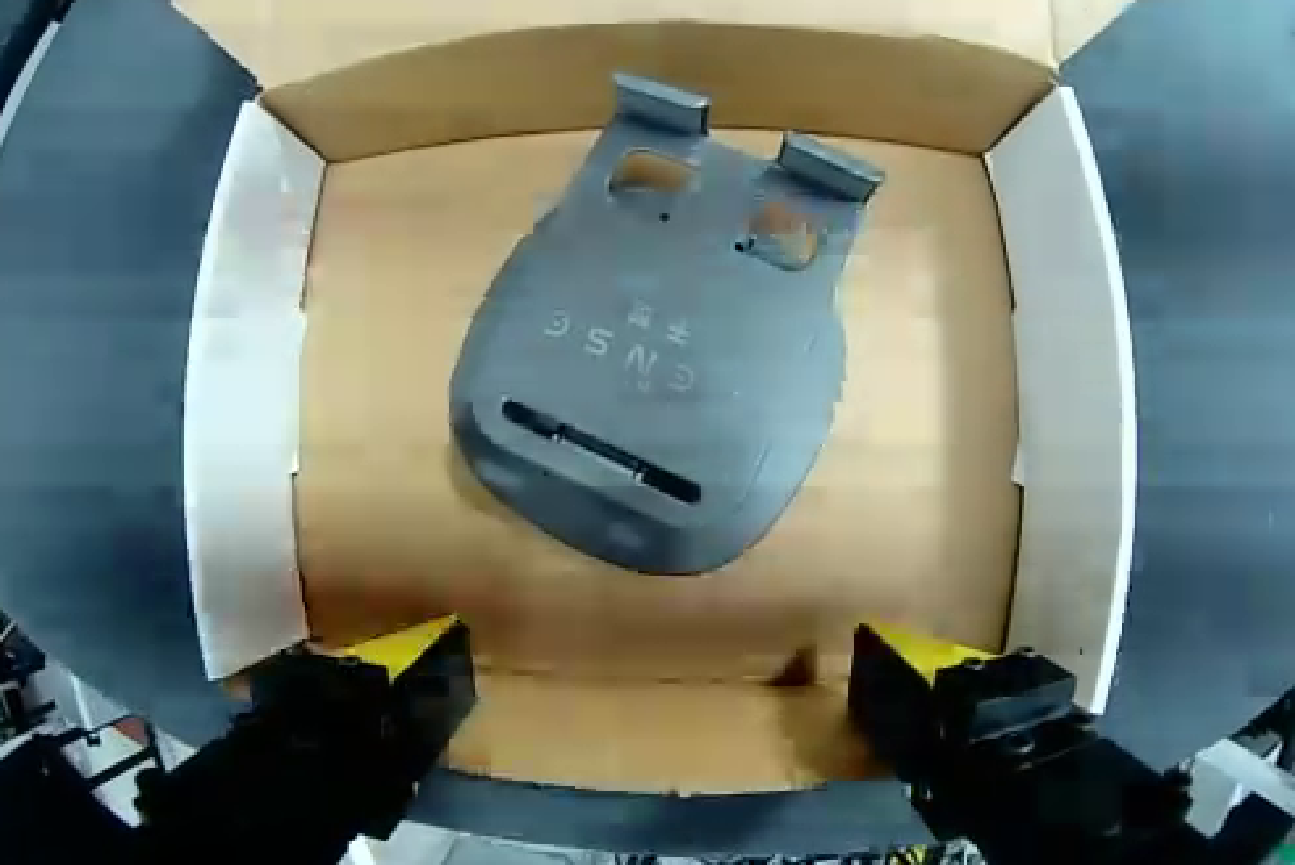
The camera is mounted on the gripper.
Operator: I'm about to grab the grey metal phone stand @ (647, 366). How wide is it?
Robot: roughly 7 cm
